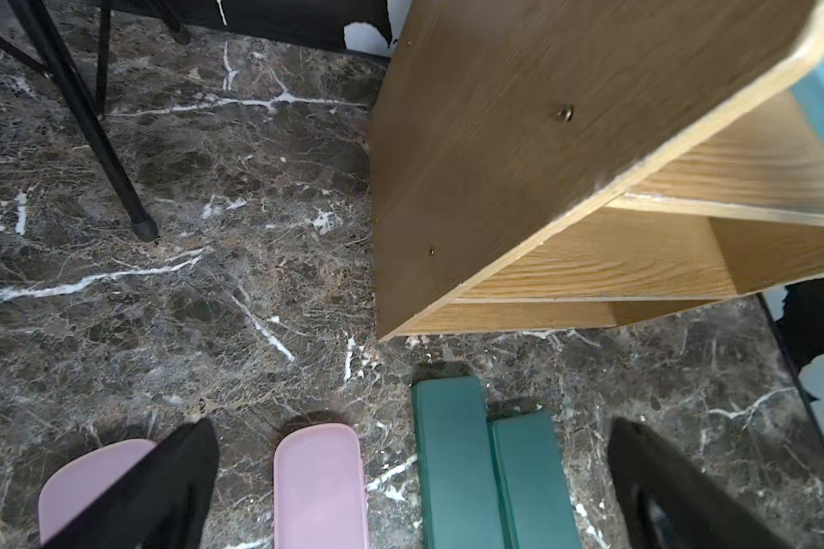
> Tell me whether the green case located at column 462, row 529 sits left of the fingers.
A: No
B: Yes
A
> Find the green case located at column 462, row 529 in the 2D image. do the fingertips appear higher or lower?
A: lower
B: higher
B
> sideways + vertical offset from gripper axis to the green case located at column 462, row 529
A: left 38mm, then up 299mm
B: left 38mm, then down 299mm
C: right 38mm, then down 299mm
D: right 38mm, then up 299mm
C
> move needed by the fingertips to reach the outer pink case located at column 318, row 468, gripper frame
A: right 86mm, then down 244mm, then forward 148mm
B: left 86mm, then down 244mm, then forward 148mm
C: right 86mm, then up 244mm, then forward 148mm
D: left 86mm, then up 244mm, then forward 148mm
B
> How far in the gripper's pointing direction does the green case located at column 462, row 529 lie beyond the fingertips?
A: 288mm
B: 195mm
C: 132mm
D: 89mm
C
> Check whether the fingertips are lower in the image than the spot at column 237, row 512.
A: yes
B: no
B
